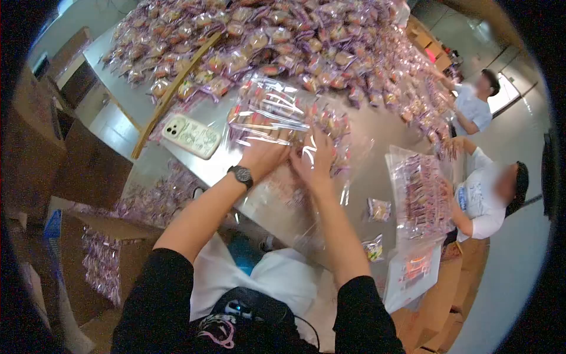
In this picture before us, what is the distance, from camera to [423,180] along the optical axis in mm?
534

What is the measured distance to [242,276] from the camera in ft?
1.531

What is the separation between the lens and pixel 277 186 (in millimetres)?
466

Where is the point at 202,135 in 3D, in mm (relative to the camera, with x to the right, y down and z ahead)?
(-200, -104, 437)

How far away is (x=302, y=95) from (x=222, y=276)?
1.936 feet

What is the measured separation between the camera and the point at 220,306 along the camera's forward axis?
382 millimetres

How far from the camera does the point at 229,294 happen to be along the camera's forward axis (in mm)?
415

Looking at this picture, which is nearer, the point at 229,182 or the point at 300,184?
the point at 229,182

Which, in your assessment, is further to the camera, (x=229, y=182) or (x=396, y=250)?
(x=396, y=250)

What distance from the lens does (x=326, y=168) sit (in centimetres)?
41.1

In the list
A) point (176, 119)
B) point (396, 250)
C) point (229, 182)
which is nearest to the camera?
point (229, 182)

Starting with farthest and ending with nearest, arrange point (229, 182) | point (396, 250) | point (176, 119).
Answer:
1. point (396, 250)
2. point (176, 119)
3. point (229, 182)

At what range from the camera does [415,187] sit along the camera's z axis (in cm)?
55.4

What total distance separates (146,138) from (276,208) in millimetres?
414

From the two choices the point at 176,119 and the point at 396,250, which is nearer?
the point at 176,119

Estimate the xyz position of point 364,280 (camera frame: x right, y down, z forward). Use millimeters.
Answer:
(155, 192, 264)

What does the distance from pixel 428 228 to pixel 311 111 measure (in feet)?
2.009

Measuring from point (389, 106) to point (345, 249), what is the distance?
26.19 inches

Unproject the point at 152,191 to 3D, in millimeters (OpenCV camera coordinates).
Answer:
(-764, 97, 900)

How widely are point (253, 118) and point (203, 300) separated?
1.629ft

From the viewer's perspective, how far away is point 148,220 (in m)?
0.851

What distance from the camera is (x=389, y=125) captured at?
64.2 cm

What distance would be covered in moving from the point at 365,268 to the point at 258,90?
473mm
